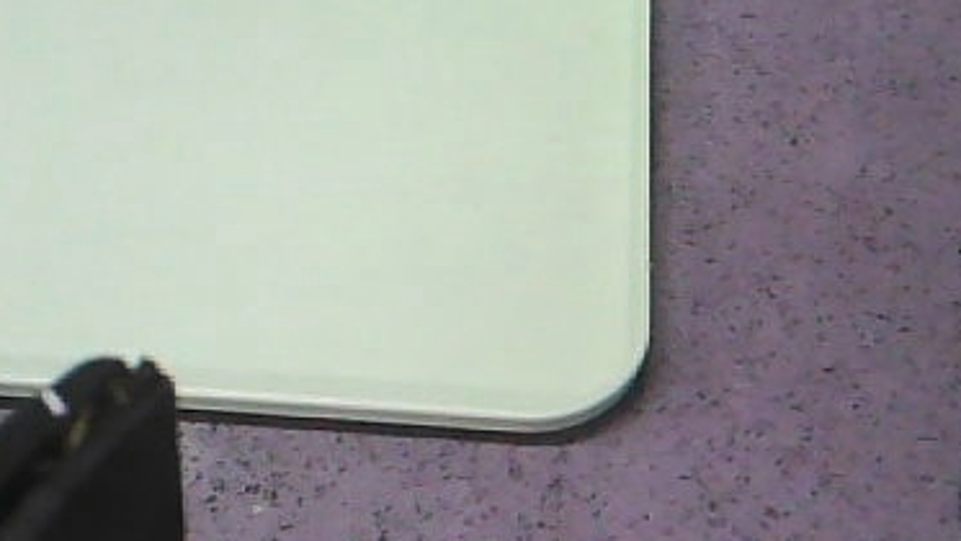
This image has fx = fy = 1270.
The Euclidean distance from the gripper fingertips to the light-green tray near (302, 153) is 12.9 in.
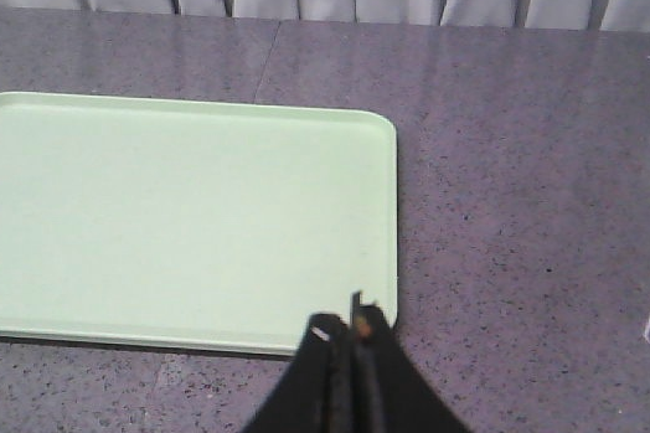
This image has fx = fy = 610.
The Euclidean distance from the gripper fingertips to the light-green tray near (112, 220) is 14.1 in.
